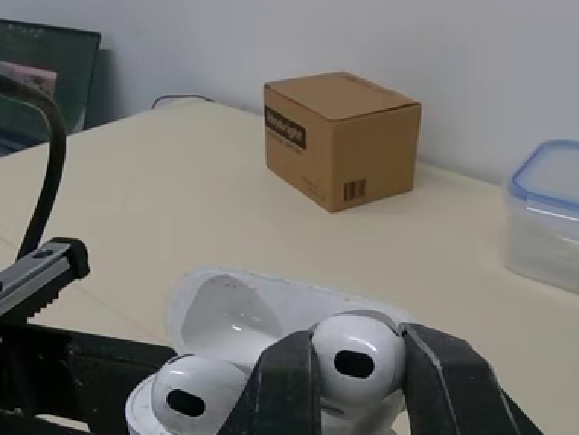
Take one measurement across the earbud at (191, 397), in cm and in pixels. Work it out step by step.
Real size ≈ 1.4 cm
Opposite edges: (174, 432), (211, 358)
Apparent size = √((211 - 174)² + (432 - 358)²) = 83 px
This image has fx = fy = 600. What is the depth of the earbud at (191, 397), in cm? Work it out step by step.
Depth = focal length × real size / apparent size = 600 × 1.4 / 83 = 10.1 cm
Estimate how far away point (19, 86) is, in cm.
13.9
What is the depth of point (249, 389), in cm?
7.8
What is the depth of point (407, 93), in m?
0.653
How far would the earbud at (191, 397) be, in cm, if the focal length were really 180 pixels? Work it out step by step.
Depth = focal length × real size / apparent size = 180 × 1.4 / 83 = 3.0 cm
